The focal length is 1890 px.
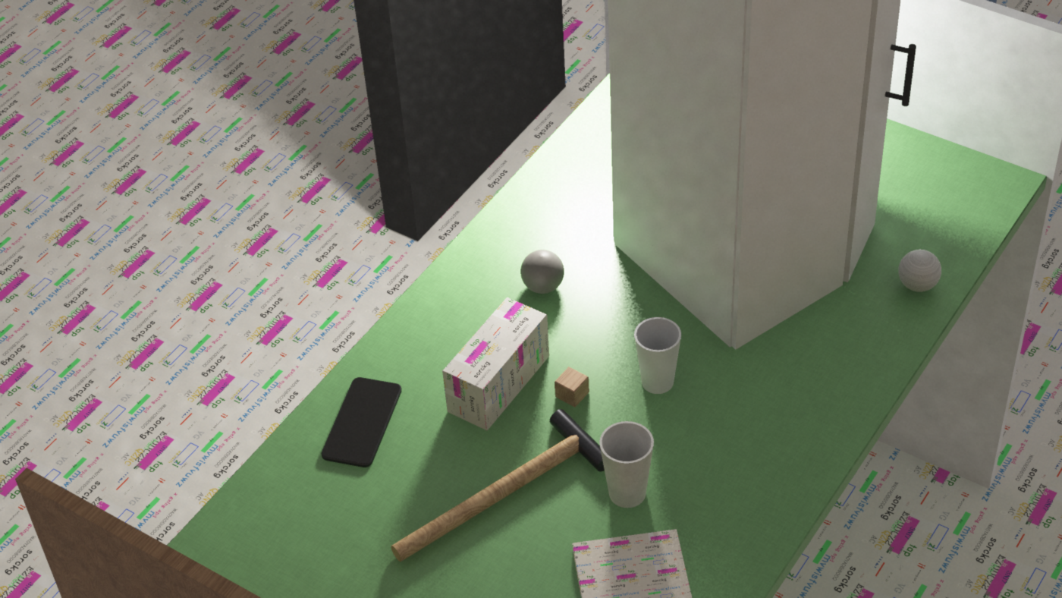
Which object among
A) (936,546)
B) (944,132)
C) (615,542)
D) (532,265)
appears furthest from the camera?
(936,546)

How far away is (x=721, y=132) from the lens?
8.242 feet

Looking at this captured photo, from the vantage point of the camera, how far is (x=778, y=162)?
8.382 ft

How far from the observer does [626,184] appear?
281.0 cm

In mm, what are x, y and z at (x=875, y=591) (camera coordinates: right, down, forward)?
(622, 528, 3418)

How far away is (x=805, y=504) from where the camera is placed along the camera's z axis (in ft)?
8.436

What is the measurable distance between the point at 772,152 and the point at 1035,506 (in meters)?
1.312

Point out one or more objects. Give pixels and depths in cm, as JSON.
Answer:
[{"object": "ball", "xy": [919, 270], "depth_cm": 279.0}, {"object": "cup", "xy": [658, 353], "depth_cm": 264.3}]

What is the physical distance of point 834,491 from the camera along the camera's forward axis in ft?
8.479

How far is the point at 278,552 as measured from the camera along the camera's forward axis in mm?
2557

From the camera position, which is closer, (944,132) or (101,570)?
(101,570)

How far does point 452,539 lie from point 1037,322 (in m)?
1.744

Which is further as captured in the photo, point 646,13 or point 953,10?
point 953,10

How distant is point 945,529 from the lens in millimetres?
3505

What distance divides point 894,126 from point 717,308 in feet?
1.826

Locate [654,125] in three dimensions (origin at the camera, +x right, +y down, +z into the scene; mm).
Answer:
(173, -243, 2655)

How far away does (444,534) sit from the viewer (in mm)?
2554

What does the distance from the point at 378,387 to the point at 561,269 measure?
331 mm
